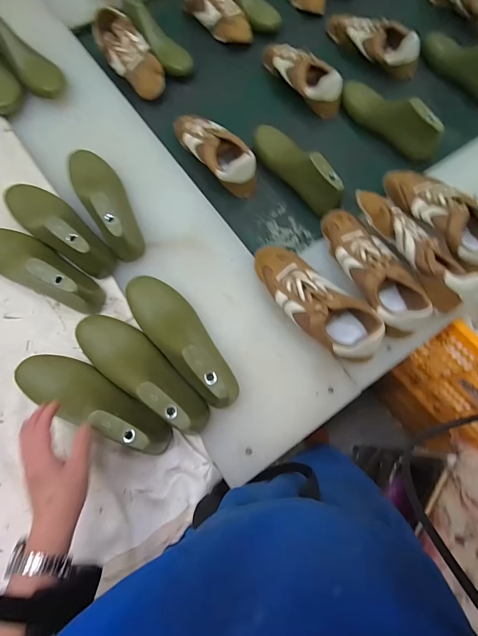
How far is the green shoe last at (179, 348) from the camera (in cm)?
49.3
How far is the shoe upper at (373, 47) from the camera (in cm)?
78.7
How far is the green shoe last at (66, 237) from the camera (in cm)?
56.5
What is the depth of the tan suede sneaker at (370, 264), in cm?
53.6
